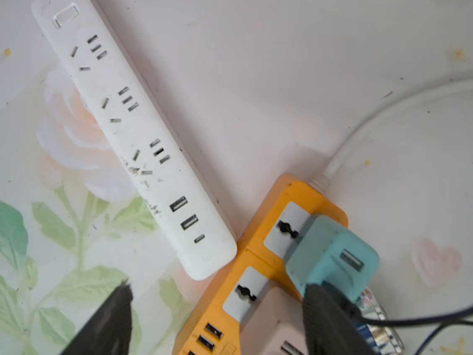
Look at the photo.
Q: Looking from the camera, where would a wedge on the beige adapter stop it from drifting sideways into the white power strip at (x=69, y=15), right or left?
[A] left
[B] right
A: [A] left
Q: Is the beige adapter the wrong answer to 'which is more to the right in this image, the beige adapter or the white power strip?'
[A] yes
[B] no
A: [B] no
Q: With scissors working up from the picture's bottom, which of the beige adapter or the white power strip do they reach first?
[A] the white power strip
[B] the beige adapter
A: [B] the beige adapter
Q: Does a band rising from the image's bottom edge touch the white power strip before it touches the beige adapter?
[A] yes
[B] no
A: [B] no
